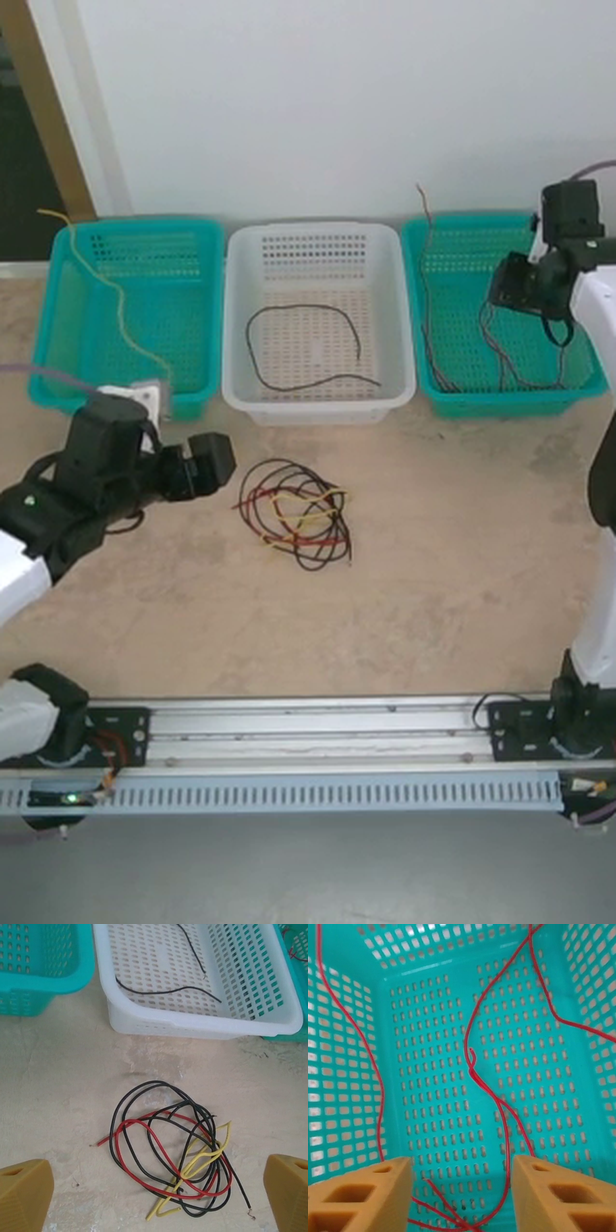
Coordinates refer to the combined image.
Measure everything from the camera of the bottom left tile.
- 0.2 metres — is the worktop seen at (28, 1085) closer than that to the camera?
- No.
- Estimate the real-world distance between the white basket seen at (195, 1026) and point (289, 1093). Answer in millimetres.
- 276 millimetres.
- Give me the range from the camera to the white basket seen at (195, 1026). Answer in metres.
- 0.241 metres.
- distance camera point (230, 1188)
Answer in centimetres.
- 30.8 centimetres.
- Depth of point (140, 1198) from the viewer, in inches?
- 10.6 inches.
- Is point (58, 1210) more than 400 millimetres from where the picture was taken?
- No.
